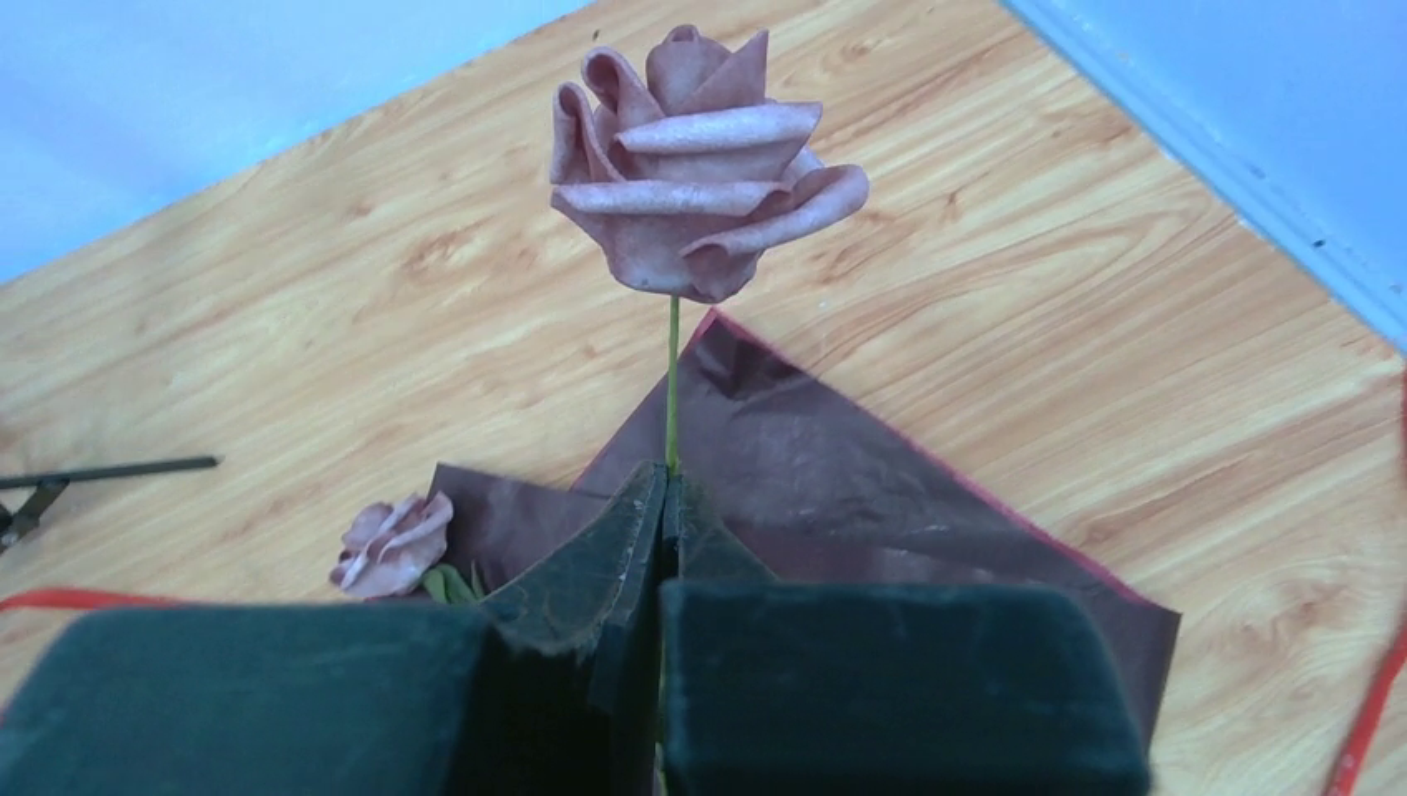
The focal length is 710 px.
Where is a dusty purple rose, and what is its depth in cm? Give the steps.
Position in the image: (691, 181)
Endpoints: (615, 51), (757, 259)
Apparent size = sqrt((757 - 615)^2 + (259 - 51)^2) = 252 px
Real size: about 3.7 cm
Distance = focal length * real size / apparent size = 710 * 3.7 / 252 = 10.4 cm
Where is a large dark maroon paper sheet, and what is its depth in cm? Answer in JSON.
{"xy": [851, 513], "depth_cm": 29.0}
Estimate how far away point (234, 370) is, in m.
0.401
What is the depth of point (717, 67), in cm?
10.8
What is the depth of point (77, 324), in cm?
44.2
